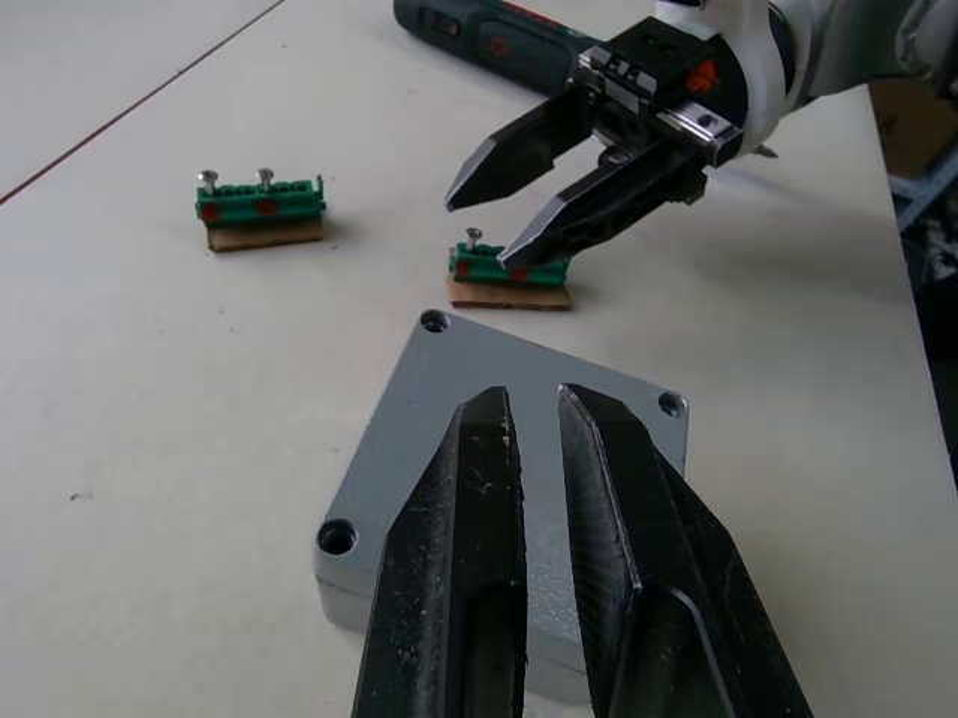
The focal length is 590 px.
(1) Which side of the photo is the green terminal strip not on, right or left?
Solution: Right
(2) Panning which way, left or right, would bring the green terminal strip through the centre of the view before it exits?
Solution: Left
